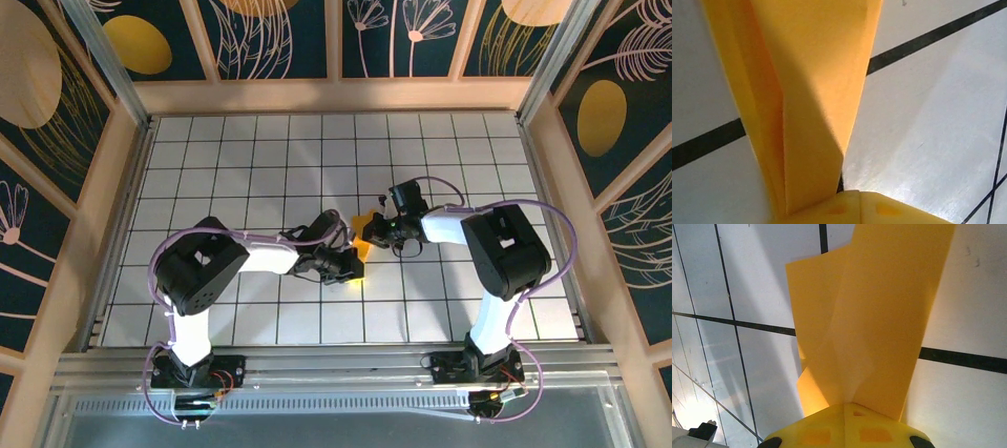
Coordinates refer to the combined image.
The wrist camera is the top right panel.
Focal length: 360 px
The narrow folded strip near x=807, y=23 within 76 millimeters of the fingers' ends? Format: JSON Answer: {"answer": true}
